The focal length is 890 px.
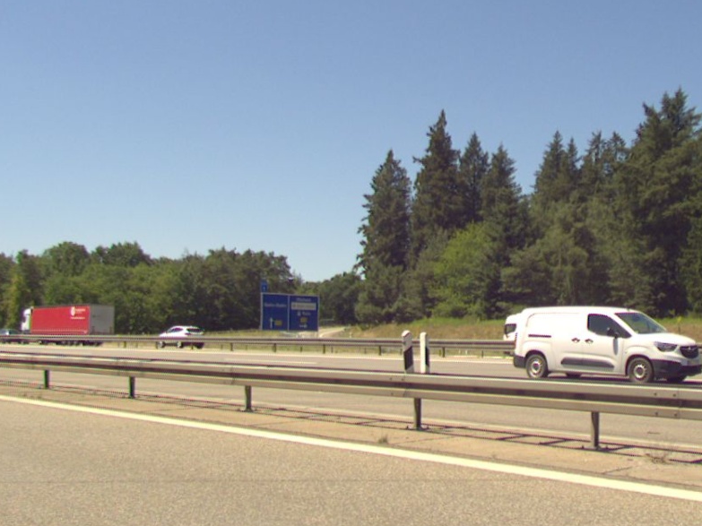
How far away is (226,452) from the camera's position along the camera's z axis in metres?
11.3

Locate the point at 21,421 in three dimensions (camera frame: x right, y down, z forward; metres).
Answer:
(-5.47, 2.62, 15.65)

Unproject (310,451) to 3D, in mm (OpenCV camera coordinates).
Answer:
(-474, 2253, 11023)

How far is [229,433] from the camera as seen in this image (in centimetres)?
1307

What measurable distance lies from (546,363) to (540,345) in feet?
1.63

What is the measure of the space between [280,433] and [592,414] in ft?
17.1

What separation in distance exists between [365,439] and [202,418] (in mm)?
4312

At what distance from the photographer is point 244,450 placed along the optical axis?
36.6 ft

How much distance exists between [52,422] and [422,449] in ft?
23.9

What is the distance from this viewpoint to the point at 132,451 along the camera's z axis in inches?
457

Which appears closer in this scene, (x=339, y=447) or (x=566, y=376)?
(x=339, y=447)

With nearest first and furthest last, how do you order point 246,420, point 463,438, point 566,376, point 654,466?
point 654,466, point 463,438, point 246,420, point 566,376

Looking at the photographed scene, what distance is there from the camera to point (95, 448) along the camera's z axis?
11918 mm

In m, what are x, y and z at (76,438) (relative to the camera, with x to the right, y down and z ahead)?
(-3.82, 2.42, 13.01)

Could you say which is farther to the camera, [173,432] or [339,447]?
[173,432]

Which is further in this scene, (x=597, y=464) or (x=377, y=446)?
(x=377, y=446)

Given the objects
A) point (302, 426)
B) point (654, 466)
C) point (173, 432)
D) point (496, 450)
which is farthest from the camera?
point (302, 426)

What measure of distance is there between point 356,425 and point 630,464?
589 cm

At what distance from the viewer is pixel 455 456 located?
34.0 ft

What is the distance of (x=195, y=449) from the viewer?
11494 mm

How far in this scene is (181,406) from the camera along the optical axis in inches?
750

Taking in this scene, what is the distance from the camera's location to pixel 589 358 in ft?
70.9

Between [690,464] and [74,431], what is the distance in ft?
30.0
